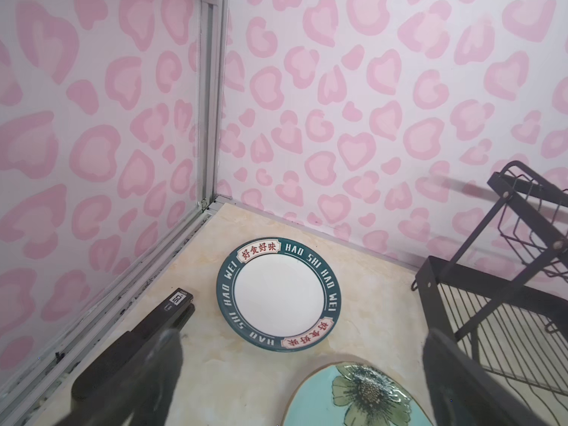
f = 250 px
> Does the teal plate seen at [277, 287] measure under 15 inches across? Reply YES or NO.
YES
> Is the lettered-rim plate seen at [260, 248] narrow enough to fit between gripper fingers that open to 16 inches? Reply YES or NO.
YES
